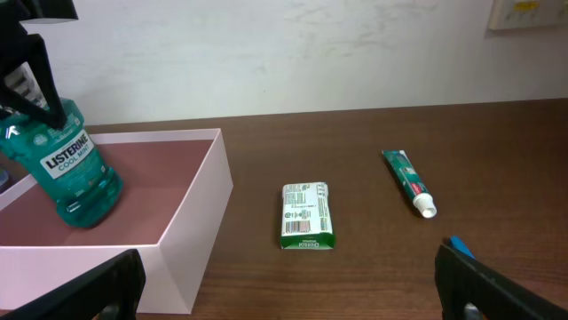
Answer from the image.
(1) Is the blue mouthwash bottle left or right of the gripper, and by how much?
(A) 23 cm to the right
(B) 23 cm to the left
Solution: B
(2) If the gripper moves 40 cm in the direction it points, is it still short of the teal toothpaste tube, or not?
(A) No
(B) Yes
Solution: A
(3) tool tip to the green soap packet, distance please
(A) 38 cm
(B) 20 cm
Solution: B
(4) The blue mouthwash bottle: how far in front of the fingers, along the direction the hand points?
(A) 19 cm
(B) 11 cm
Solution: A
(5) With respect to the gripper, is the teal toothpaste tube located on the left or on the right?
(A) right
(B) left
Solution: A
